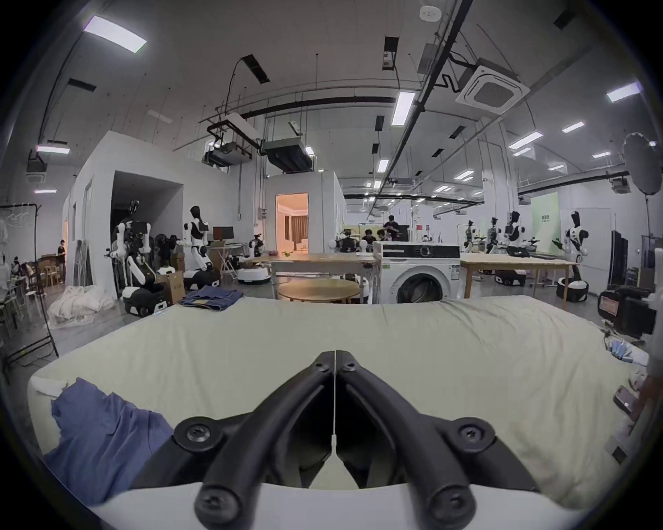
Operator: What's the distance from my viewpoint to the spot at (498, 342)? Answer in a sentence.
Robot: Judging by eye, the spot at (498, 342) is 0.44 m from the camera.
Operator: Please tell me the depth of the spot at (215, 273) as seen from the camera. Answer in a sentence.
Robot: Relative to the camera, the spot at (215, 273) sits at a depth of 3.26 m.
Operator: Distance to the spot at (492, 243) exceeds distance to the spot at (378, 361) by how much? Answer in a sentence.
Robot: How much farther the spot at (492, 243) is than the spot at (378, 361) from the camera: 3.66 m.
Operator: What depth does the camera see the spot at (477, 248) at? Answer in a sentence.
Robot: The spot at (477, 248) lies at roughly 5.35 m from the camera.
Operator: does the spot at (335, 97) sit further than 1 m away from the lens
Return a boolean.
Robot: True
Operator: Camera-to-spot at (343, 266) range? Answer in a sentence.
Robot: From where the picture was taken, the spot at (343, 266) is about 1.46 m away.
